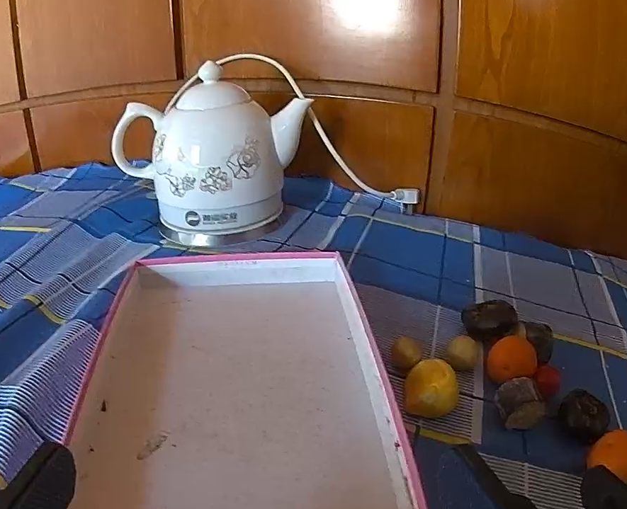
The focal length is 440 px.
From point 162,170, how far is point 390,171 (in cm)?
31.4

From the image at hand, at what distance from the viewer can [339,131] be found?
60.5cm

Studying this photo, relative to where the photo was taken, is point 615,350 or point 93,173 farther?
point 93,173

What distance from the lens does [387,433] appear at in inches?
9.53

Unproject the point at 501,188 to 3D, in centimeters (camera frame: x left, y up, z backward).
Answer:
(-26.5, 9.9, -57.2)

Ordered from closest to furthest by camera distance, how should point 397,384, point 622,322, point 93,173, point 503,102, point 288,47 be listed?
point 397,384 < point 622,322 < point 503,102 < point 288,47 < point 93,173

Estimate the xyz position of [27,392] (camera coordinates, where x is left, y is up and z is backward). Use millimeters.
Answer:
(196, -91, -242)

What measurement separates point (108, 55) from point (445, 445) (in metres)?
0.743

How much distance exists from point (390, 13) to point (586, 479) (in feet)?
1.806

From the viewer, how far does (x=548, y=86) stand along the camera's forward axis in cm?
48.8

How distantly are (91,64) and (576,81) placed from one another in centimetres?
75.7

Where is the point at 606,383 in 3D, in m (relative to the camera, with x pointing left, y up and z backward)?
(-0.268, -0.101, -0.314)

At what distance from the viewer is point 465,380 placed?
0.311m

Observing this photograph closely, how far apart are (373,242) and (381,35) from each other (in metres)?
0.283

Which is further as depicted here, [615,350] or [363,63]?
[363,63]

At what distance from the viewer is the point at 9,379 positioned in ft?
0.888

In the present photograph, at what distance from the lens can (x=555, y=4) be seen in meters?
0.431

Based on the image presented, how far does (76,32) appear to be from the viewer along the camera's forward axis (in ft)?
2.041

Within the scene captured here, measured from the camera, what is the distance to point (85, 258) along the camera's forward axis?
1.404ft

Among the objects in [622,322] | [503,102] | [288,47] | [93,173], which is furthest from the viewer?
[93,173]

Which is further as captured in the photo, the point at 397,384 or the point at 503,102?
the point at 503,102

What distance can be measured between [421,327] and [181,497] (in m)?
0.241

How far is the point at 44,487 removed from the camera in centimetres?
7.3
